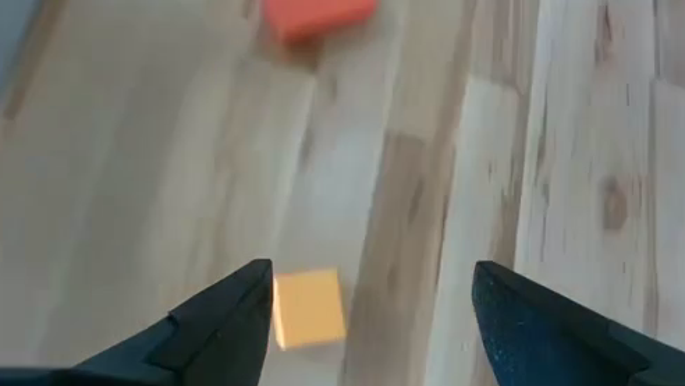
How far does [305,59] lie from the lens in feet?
0.82

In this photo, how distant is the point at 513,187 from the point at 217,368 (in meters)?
0.23

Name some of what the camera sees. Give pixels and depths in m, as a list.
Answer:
- small orange block [308,307]: 0.192 m

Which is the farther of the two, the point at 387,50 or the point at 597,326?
the point at 387,50

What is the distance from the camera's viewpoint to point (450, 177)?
0.832ft

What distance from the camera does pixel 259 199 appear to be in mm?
227

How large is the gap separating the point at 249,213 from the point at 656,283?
243 millimetres

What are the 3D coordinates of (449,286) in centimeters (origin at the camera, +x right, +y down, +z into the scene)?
(5.6, 5.0, 23.8)

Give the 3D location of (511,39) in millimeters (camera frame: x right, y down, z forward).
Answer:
(106, -96, 286)

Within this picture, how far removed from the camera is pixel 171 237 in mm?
213

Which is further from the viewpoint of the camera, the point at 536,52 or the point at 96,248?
the point at 536,52

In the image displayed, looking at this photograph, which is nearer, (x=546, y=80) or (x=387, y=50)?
(x=387, y=50)

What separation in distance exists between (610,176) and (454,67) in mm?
118

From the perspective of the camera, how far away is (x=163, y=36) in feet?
0.77

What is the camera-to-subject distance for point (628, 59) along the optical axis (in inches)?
11.96

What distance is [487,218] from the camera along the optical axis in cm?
25.3

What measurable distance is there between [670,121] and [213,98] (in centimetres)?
29.2

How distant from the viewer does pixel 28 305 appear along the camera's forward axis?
7.57 inches
